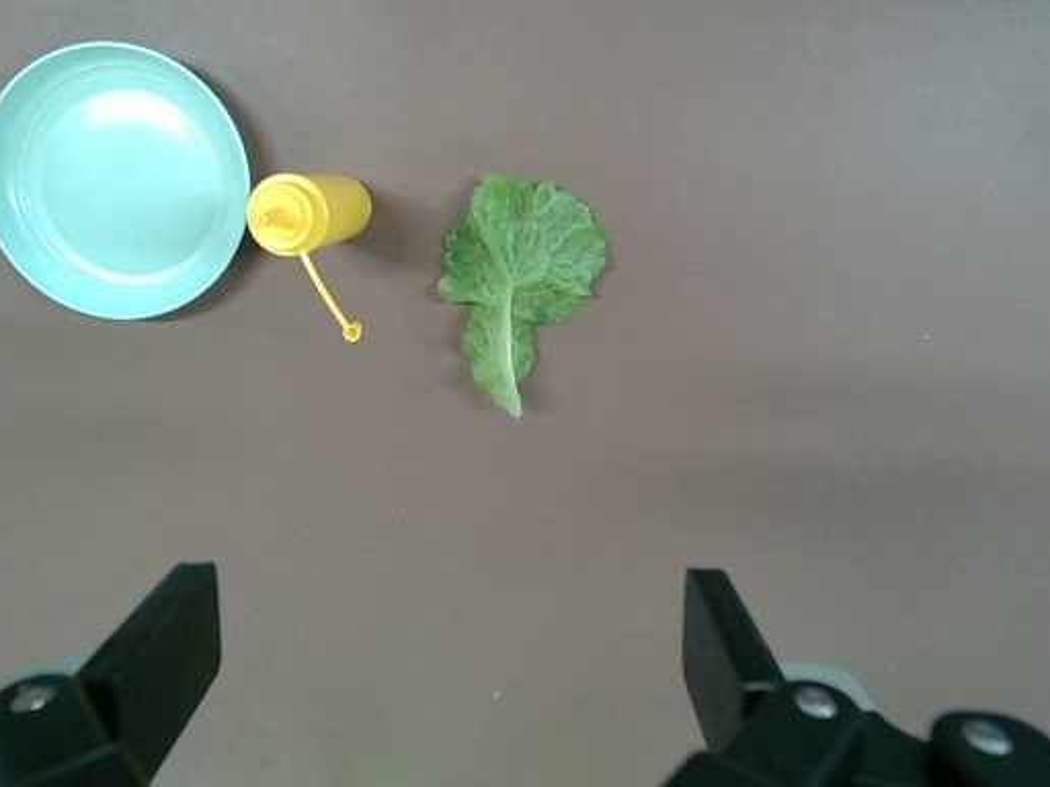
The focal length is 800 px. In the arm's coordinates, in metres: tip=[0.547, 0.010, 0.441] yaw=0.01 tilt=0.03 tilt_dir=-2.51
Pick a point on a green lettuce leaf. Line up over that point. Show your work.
Green lettuce leaf: at (528, 253)
Where the gripper would land: (506, 303)
Gap right in the image ≈ 0.015 m
Gap up in the image ≈ 0.036 m
Image right, in the arm's axes = (cos(yaw), sin(yaw)) = (cos(0.01), sin(0.01)) = (1.000, 0.010)
Image up, in the arm's axes = (-sin(yaw), cos(yaw)) = (-0.010, 1.000)
Move = gap right * image right + gap up * image up = 0.015 * (1.000, 0.010) + 0.036 * (-0.010, 1.000) = (0.015, 0.036) m
New position = tip + move = (0.547, 0.010) + (0.015, 0.036) = (0.562, 0.046) m
Length of the move = sqrt(0.015^2 + 0.036^2) = 0.039 m
Lined up to begin with (within 0.02 m)? 0.039 >= 0.02, so no
